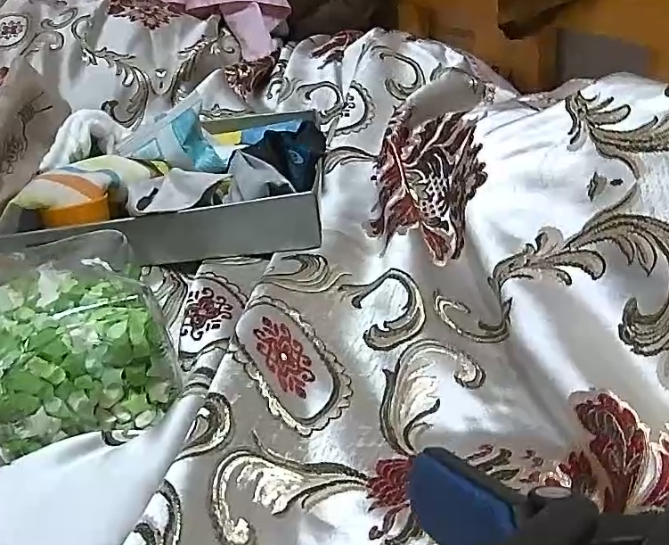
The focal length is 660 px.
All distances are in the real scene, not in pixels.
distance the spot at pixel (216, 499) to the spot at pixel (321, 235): 0.22 meters
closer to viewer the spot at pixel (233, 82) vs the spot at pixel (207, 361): the spot at pixel (207, 361)
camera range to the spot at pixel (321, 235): 0.42 meters
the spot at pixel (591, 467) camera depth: 0.23 meters
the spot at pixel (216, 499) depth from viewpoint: 0.23 meters
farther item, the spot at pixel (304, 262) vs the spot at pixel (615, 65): the spot at pixel (615, 65)
